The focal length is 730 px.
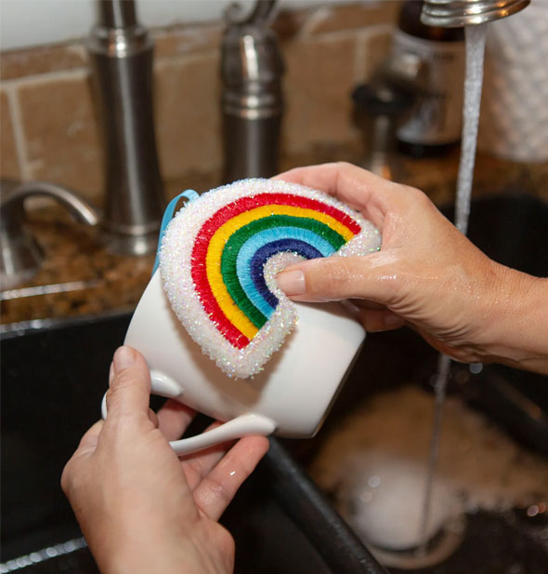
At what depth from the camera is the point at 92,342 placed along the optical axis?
66 centimetres

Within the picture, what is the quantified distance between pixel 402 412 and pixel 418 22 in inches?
17.4

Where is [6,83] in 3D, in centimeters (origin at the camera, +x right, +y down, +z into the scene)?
(-27, -20, 74)

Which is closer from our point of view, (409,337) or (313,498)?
(313,498)

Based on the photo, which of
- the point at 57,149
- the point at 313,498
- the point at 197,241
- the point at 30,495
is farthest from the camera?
the point at 57,149

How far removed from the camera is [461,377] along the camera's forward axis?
2.86 feet

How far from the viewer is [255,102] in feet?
2.42

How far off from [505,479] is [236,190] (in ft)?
1.59

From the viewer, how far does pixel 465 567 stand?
68cm

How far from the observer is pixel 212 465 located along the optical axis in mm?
572

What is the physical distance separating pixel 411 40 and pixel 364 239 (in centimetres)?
45

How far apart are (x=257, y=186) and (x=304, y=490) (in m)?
0.24

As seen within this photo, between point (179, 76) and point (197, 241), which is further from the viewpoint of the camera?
point (179, 76)

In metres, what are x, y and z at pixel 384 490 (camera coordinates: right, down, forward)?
(0.12, 0.21, 0.76)

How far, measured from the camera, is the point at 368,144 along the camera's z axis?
916 mm

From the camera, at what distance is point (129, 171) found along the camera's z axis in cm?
72

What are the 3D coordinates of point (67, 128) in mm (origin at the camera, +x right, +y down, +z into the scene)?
(-223, -171, 794)

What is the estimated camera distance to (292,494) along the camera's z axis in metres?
0.56

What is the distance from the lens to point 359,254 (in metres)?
0.48

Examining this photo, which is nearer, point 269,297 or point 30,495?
point 269,297

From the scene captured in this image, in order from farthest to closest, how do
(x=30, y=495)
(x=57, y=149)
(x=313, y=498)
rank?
(x=57, y=149)
(x=30, y=495)
(x=313, y=498)

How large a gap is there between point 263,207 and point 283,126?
0.48 meters

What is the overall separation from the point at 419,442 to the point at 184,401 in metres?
0.39
